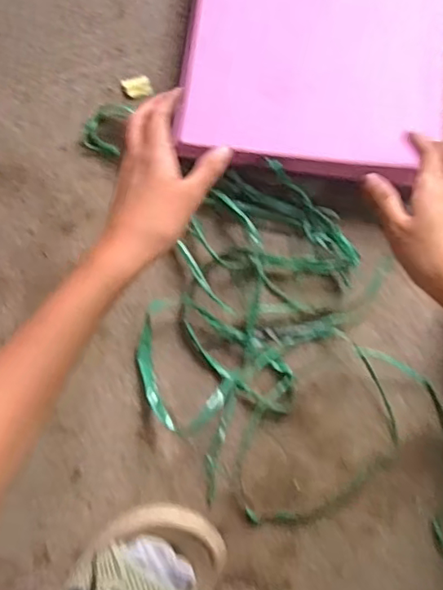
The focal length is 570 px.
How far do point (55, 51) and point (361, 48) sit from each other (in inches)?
12.46

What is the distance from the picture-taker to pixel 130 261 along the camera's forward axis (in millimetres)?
352

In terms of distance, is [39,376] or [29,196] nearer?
[39,376]

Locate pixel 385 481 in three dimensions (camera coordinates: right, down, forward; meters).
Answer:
(0.150, 0.169, 0.537)

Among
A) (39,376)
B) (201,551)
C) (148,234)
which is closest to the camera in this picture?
(39,376)

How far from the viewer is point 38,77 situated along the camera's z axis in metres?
0.581

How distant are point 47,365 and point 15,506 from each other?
0.262m

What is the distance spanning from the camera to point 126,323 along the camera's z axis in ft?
1.791

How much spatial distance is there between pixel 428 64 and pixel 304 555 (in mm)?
468

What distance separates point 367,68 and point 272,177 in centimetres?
13.8

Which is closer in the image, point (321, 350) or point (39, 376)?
point (39, 376)

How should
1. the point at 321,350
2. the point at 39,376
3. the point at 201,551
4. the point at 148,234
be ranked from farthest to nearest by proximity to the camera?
1. the point at 321,350
2. the point at 201,551
3. the point at 148,234
4. the point at 39,376

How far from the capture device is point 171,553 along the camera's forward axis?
1.607 ft

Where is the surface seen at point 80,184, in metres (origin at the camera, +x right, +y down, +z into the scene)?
(-0.142, -0.112, 0.562)

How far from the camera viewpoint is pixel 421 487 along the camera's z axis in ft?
1.762

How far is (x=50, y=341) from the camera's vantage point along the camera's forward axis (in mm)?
326

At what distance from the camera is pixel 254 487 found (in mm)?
529

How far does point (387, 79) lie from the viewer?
52.2 cm

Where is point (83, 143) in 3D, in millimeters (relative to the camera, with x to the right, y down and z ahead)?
(-140, -155, 564)

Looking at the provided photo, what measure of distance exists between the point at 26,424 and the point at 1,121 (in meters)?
0.373

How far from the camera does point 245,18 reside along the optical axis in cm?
53.3

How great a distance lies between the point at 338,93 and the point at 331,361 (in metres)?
0.255
